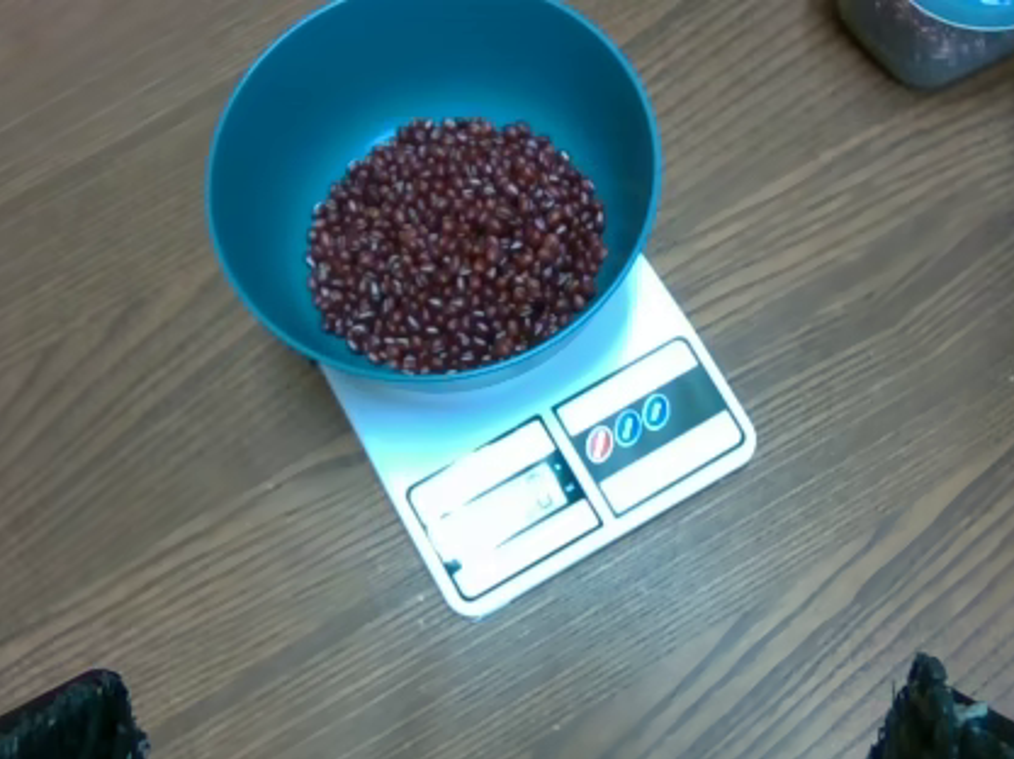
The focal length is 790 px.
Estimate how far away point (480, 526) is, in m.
0.338
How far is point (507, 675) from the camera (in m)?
0.338
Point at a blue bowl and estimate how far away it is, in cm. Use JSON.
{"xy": [378, 64], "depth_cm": 33.2}
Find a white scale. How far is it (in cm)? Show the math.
Location: (533, 463)
Edge pixels: (393, 499), (697, 335)
Span in pixels = sqrt((697 - 393)^2 + (499 - 335)^2) = 345 px
Real span ≈ 15.2 cm
Depth = focal length * real span / span in pixels = 790 * 15.2 / 345 = 34.8 cm
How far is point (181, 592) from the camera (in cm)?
35.4
